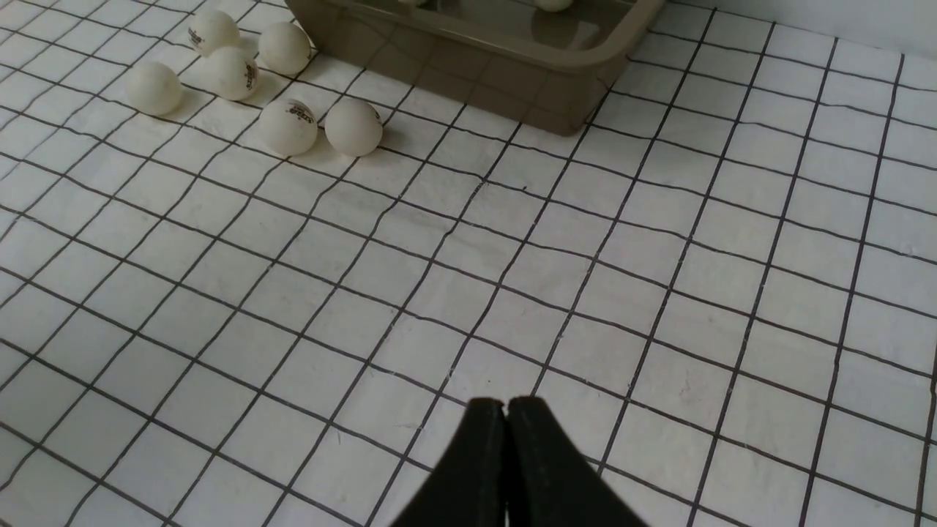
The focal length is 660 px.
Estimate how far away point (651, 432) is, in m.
0.356
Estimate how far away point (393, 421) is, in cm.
37.2
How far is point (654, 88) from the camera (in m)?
0.518
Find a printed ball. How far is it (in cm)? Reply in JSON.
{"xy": [151, 83], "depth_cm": 53.0}
